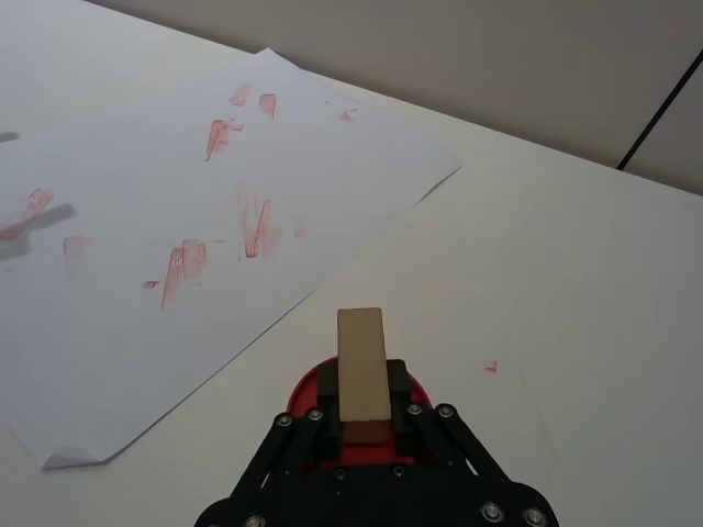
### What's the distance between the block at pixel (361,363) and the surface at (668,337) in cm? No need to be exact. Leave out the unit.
21

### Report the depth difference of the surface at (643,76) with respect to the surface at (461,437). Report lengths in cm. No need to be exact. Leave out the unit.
18

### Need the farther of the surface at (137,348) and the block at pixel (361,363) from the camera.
surface at (137,348)

